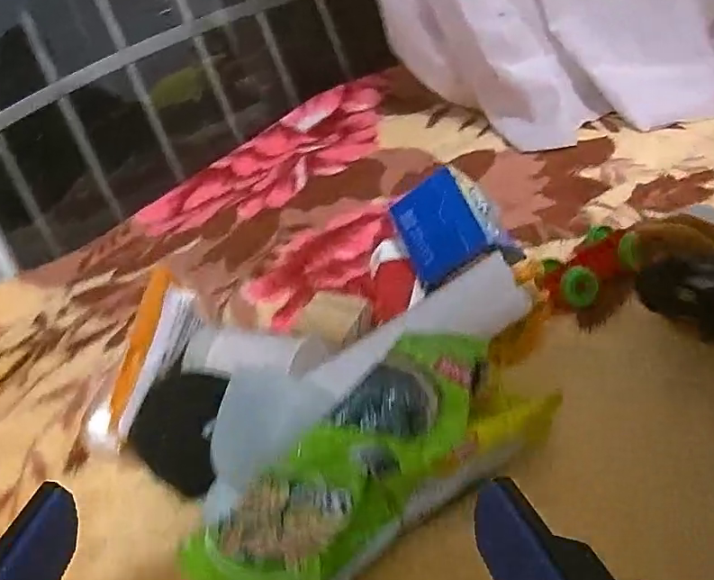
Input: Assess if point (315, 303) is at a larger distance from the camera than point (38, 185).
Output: no
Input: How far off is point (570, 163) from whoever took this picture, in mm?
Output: 470 millimeters
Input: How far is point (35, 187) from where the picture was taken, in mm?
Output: 691 millimeters
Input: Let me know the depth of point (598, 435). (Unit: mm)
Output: 187 millimeters
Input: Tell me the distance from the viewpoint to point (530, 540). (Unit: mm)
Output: 87 millimeters
